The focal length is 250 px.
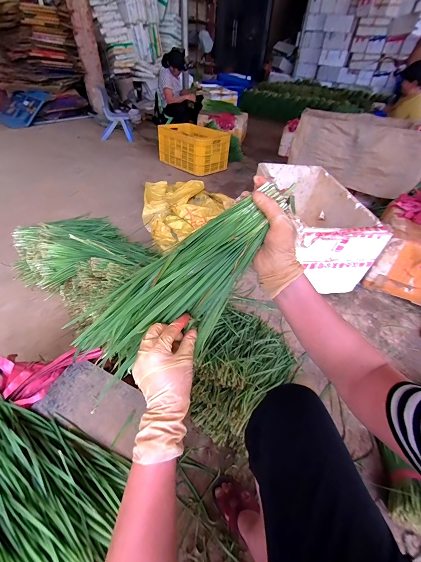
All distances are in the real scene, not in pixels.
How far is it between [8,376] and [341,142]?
188.0 cm

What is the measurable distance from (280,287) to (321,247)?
72.3 centimetres

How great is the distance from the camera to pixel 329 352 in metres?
0.343

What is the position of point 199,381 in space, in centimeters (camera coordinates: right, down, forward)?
(-3.0, 26.4, 65.1)

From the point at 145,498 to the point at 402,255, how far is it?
125.5 cm

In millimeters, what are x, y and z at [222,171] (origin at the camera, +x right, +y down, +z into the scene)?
(106, -956, 2171)

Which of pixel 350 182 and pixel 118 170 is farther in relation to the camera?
pixel 118 170

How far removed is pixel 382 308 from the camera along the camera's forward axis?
3.716ft

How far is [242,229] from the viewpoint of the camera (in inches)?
12.87

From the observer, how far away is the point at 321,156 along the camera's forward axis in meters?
1.589

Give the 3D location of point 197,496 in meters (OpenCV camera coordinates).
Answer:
(-0.034, 0.543, 0.629)

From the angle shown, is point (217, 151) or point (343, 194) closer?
point (343, 194)

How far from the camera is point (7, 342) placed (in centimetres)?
84.1

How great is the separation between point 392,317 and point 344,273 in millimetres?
296

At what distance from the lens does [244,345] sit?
0.797m

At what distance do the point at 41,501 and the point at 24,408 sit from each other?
0.176m

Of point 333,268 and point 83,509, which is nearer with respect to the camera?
point 83,509

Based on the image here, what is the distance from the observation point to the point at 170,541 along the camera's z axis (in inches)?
9.31

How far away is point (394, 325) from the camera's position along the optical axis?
3.524ft

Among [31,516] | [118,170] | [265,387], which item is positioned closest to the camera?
[31,516]

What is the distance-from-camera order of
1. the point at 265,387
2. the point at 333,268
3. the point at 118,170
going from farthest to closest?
1. the point at 118,170
2. the point at 333,268
3. the point at 265,387

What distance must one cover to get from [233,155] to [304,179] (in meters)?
1.321

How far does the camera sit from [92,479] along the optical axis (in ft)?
1.312
